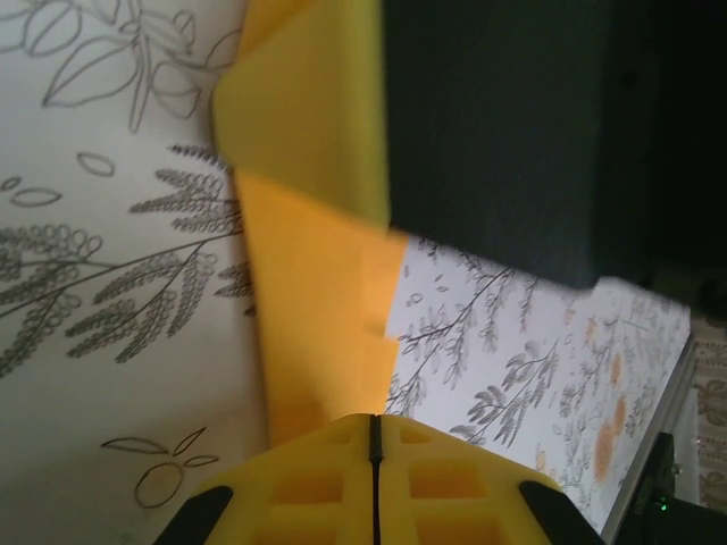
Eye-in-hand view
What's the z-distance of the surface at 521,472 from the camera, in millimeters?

66

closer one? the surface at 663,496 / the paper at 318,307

paper at 318,307

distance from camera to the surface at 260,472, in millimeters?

67

